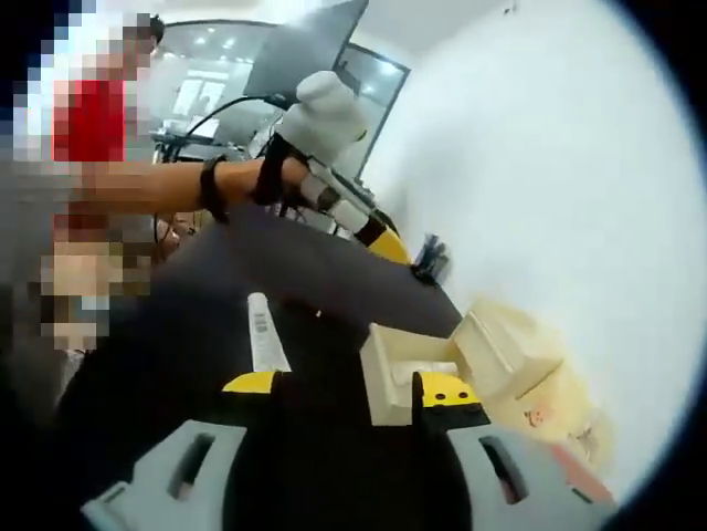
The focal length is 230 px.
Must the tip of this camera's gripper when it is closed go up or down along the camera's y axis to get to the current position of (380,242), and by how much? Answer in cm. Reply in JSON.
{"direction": "up", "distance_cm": 7.3}

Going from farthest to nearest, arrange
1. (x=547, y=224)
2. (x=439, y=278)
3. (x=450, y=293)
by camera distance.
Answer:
(x=439, y=278)
(x=450, y=293)
(x=547, y=224)

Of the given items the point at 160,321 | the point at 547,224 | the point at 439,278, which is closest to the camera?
the point at 160,321

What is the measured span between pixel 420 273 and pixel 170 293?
649 millimetres

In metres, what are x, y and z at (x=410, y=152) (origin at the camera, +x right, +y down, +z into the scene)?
(0.370, -0.700, 1.304)

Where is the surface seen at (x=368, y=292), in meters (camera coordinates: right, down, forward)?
(0.037, 0.060, 0.498)

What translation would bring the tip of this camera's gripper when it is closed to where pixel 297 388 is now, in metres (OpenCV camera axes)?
(-0.071, 0.085, 0.106)

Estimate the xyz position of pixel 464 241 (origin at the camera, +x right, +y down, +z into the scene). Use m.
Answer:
(0.357, -0.072, 0.673)

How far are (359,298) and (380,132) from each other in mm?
2290

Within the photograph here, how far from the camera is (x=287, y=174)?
0.18m

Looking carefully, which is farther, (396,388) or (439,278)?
(439,278)

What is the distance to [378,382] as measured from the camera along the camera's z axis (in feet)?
0.82

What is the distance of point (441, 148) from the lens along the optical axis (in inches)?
37.44

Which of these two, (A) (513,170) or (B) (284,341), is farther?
(A) (513,170)

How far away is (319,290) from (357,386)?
20.5 cm

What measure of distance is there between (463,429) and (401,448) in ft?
0.71

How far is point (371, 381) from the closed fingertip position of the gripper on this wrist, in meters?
0.17

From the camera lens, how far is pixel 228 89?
1832mm

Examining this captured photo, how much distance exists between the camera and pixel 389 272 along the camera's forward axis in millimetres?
646

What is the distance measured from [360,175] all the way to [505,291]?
87.24 inches

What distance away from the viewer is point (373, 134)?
7.243 feet

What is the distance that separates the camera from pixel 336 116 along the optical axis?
0.526 feet

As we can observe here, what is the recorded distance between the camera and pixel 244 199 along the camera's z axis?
0.21 m

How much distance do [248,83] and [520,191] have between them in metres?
1.11

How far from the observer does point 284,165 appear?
0.586 feet

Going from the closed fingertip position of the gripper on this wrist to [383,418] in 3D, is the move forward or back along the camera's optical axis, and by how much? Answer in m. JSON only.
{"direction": "forward", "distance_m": 0.088}

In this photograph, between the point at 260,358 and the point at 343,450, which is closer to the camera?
the point at 343,450
